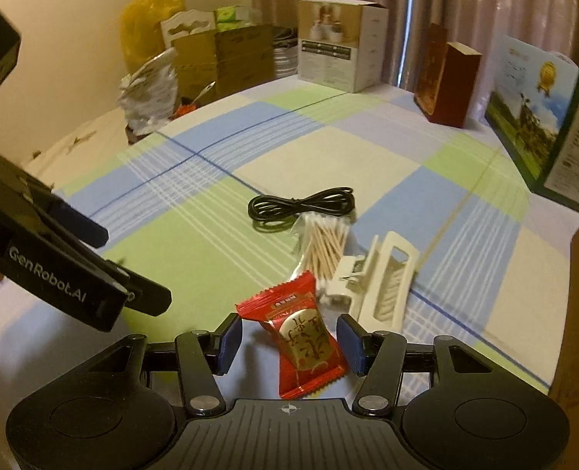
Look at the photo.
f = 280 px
The spot at pixel 480,98 sits 47.7 centimetres from the camera.
Checking the spot at pixel 254,359 against the spot at pixel 103,244, the one with less depth is the spot at pixel 254,359.
The distance between the lens and the spot at pixel 156,40 is 104.4 centimetres.
Of the pair the spot at pixel 87,81 and the spot at pixel 332,86, the one farther out is the spot at pixel 87,81.
